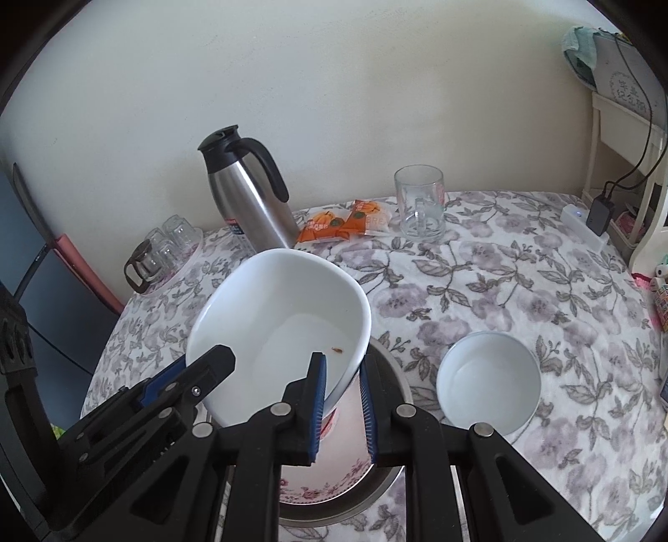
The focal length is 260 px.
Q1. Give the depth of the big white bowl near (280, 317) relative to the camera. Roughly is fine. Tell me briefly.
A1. Its depth is about 19 cm.

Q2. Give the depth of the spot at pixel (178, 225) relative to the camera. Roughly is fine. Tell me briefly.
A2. Its depth is about 59 cm.

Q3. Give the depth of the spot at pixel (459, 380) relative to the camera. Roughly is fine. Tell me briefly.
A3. Its depth is about 24 cm.

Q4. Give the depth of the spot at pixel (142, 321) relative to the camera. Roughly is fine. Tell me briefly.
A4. Its depth is about 52 cm.

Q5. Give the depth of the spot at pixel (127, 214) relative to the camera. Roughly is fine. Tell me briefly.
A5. Its depth is about 68 cm.

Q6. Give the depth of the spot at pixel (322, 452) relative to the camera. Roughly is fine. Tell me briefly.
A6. Its depth is about 23 cm.

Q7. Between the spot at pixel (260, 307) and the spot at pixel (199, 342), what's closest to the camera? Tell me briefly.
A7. The spot at pixel (199, 342) is closer.

